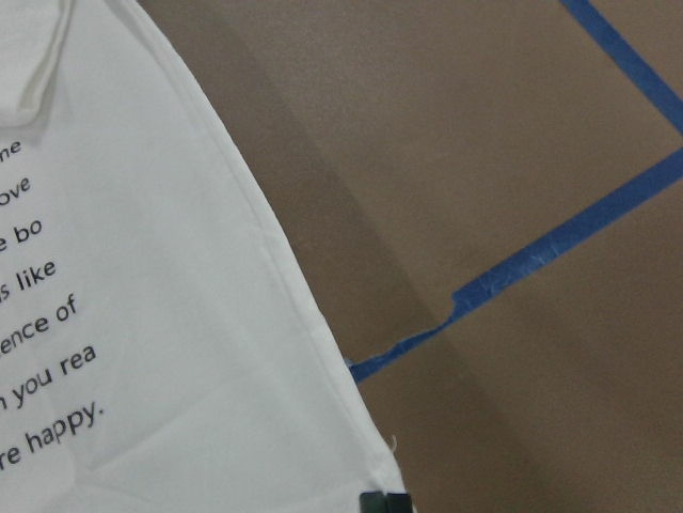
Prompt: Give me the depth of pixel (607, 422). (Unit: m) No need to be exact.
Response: 0.18

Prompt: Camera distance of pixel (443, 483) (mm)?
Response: 182

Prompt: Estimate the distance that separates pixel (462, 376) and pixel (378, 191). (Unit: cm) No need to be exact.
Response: 8

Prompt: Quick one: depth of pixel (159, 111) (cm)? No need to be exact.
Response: 24

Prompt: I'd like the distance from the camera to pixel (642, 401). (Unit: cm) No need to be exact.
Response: 18

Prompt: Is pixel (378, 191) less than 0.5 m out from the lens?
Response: Yes

